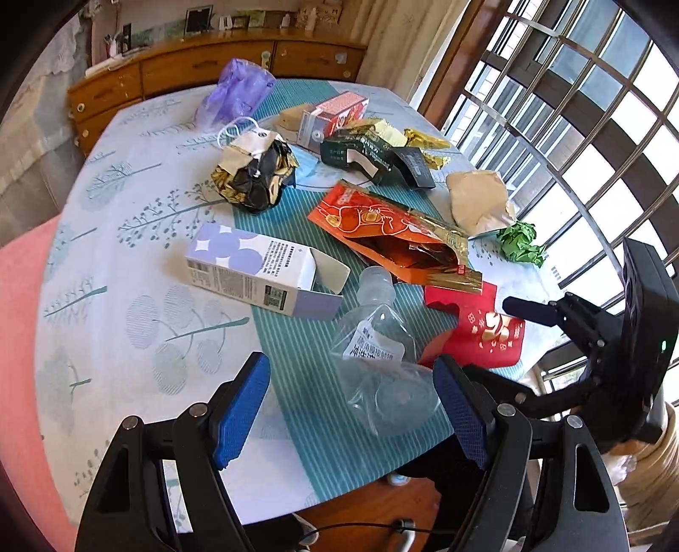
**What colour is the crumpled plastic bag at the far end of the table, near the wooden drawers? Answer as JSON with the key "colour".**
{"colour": "purple"}

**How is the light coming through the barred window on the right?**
Bright daylight, partly overexposed

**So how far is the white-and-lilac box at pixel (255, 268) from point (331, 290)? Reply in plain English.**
Roughly 67mm.

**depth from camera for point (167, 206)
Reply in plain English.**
206mm.

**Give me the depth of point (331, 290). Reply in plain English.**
Somewhere near 209mm.

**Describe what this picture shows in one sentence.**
Black gripper jaws with blue pads reach towards a table covered with a leaf-patterned cloth and scattered with empty packaging, wrappers and a clear plastic bottle, beside a barred window.

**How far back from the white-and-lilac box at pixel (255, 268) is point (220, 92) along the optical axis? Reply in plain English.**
Just about 86mm.

